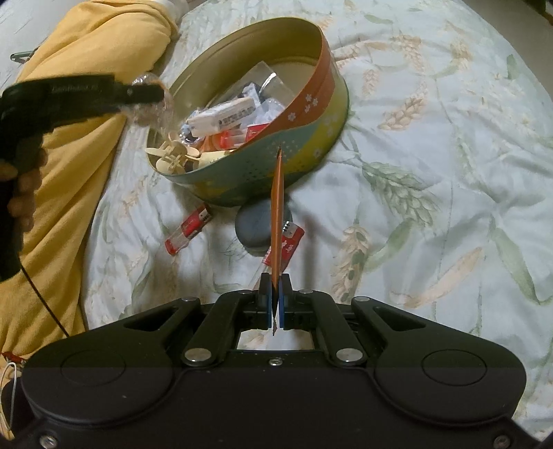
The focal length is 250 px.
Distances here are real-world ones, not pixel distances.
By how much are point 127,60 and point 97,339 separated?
614 millimetres

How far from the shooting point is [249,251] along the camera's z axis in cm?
23.1

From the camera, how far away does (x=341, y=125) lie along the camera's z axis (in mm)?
218

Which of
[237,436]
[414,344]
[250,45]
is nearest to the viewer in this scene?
[237,436]

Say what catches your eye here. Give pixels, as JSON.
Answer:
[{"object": "white rectangular packet", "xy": [225, 115]}, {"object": "floral-print bedspread", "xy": [431, 103]}, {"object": "round metal tin", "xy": [311, 114]}, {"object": "red-and-clear lighter", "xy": [188, 229]}, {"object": "yellow fabric", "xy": [86, 155]}]

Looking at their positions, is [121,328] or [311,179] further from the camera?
[311,179]

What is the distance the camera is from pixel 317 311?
8.5 cm

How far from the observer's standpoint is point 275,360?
0.06 meters

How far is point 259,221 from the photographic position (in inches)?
8.46

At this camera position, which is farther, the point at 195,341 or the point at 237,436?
the point at 195,341

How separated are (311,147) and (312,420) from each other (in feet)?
0.68

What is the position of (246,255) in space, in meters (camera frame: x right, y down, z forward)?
(-0.026, 0.014, 0.237)

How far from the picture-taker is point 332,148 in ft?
0.73

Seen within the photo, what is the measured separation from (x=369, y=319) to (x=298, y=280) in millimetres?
128

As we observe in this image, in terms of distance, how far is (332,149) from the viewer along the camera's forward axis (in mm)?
222

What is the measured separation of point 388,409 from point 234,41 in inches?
16.42

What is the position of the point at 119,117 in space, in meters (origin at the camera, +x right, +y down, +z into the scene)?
(-0.352, -0.278, 0.437)

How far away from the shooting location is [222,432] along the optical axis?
3.5cm
